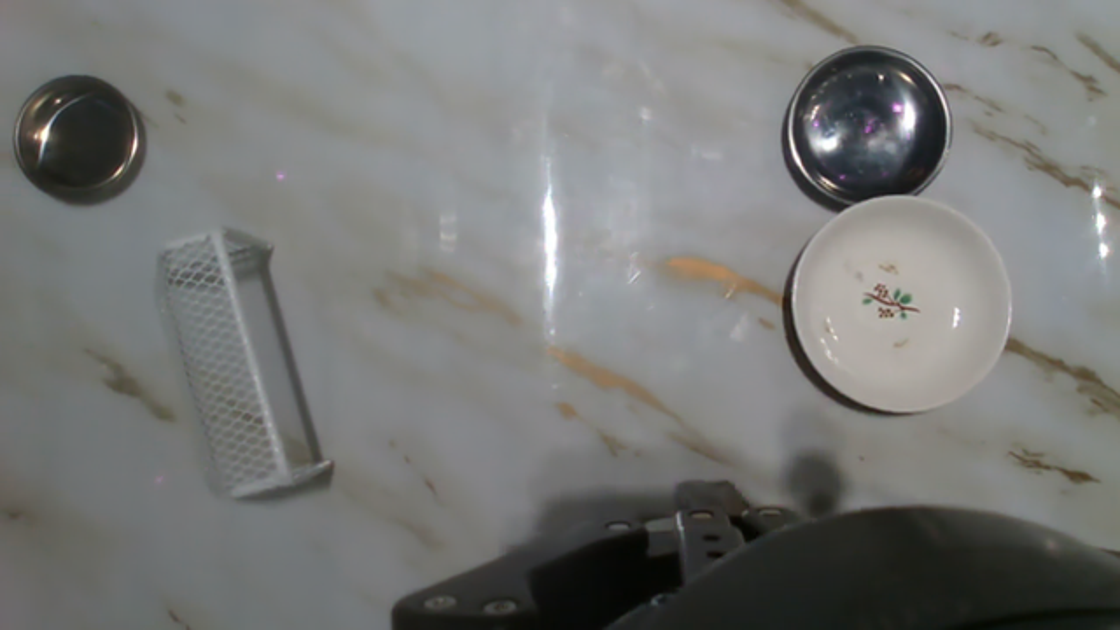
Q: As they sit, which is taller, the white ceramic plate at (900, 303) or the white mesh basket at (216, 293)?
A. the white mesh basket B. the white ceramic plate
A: A.
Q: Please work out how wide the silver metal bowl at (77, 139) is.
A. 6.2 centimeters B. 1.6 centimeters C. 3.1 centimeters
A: A.
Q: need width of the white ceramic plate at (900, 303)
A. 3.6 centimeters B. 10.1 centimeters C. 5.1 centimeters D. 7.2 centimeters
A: B.
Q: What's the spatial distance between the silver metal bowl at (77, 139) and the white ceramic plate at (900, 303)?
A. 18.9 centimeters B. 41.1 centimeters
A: B.
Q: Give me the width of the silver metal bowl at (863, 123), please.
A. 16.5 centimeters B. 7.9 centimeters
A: B.
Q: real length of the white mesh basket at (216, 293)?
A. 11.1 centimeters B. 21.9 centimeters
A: A.
